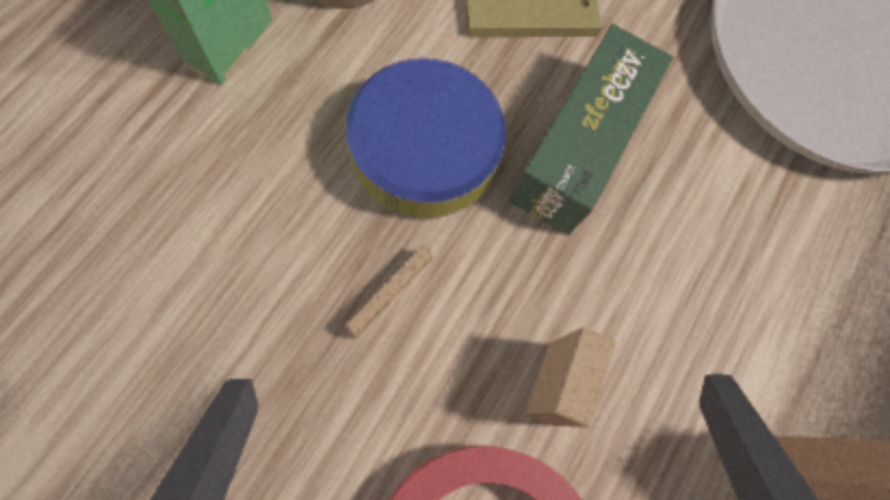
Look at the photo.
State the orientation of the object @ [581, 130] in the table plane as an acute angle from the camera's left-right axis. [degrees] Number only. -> 60
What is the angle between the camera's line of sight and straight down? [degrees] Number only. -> 17
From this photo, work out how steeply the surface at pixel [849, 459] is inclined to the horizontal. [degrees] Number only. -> 90
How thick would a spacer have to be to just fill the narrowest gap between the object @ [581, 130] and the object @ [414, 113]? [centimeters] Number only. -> 1.4
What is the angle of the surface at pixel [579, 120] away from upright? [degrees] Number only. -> 90
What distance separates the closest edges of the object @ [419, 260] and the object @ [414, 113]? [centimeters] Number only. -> 1.8
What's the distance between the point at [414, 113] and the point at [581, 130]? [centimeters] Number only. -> 8.8
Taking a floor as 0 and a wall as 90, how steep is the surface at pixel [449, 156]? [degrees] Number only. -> 0
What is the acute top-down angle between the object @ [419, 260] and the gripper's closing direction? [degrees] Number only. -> 48
